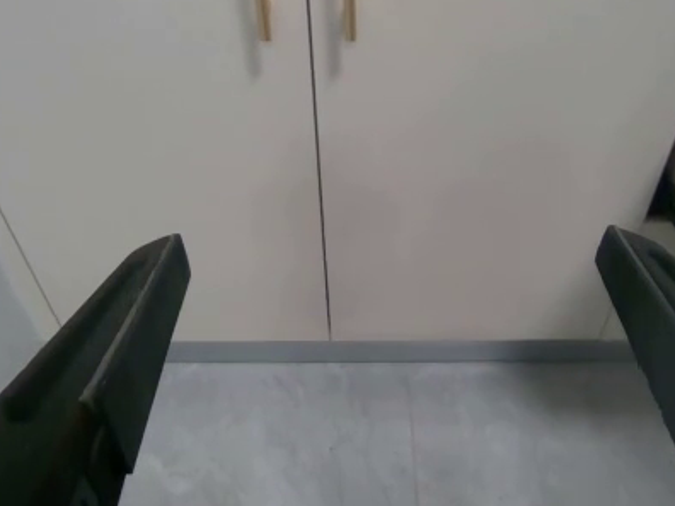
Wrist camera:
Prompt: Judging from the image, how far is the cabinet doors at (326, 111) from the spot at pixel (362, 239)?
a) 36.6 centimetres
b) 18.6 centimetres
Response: b)

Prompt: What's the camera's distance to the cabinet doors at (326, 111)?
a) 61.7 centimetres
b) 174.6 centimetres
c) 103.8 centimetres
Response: a)

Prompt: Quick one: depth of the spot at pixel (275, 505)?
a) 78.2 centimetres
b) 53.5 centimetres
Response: a)

